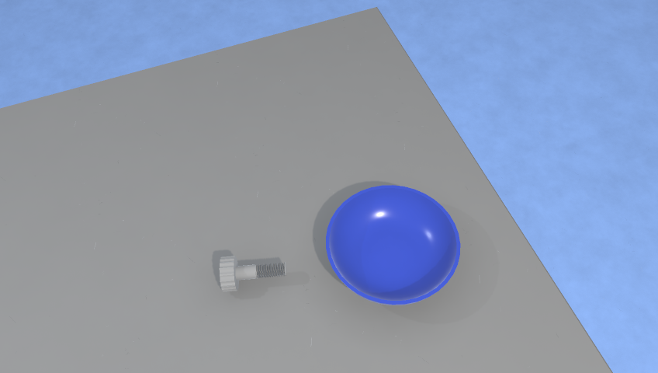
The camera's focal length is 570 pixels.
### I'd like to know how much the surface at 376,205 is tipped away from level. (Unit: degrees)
49

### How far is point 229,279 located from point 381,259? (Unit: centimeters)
12.9

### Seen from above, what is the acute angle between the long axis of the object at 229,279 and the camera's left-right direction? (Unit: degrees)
5

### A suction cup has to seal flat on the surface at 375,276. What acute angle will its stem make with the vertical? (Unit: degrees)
0

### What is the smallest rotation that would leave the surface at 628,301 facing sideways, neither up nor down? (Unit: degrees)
90

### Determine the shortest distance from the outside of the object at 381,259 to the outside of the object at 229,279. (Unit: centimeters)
3.6

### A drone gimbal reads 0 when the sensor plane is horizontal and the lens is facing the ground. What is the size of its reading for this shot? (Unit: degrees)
34

